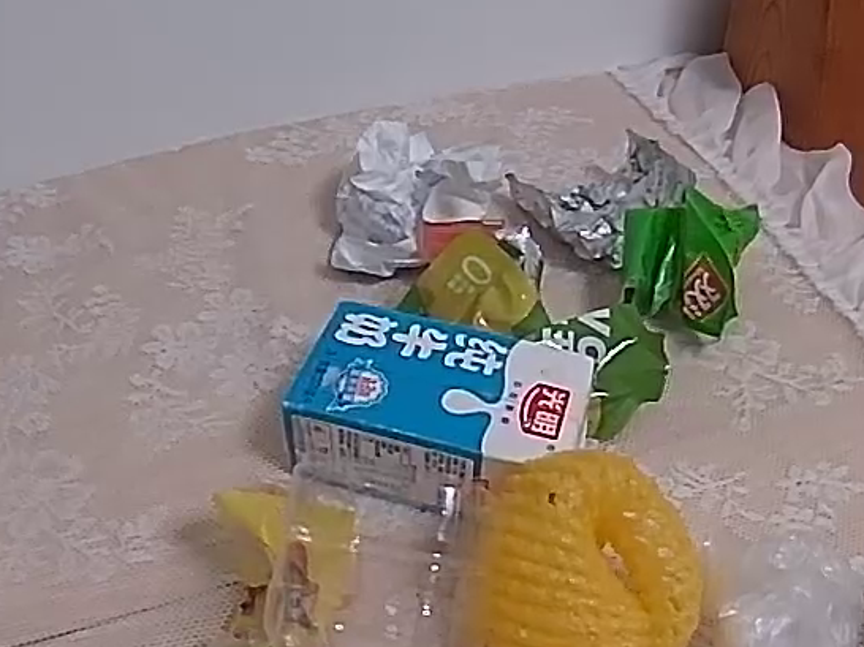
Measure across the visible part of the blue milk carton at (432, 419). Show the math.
True size ~ 7.1 cm
Endpoints: (414, 502), (454, 325)
Size in pixels = sqrt((454 - 414)**2 + (502 - 325)**2) = 181 px
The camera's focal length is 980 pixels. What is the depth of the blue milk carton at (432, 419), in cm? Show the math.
Depth = focal length * true size / size in pixels = 980 * 7.1 / 181 = 38.4 cm
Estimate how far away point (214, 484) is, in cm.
38.1
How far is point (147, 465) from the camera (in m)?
0.388
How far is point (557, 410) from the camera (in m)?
0.348
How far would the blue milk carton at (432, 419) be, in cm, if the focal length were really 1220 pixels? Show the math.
Depth = focal length * true size / size in pixels = 1220 * 7.1 / 181 = 47.9 cm
